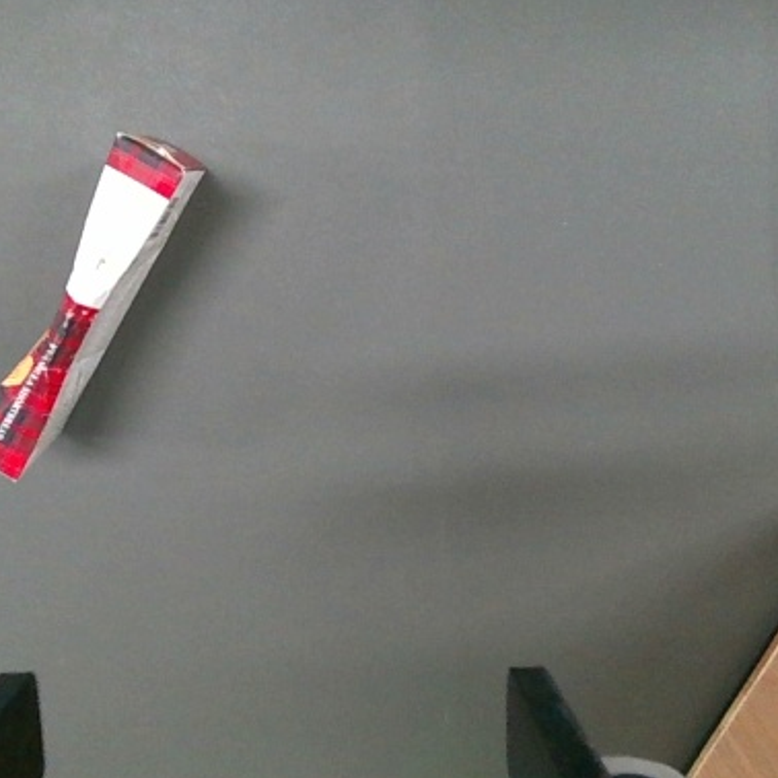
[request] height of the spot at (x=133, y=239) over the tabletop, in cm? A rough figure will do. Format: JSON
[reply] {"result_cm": 11}
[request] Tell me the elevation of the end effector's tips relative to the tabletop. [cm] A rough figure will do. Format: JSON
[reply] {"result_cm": 41}
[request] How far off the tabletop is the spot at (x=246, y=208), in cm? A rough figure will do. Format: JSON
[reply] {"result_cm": 0}
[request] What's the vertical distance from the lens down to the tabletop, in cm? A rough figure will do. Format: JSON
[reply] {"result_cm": 55}
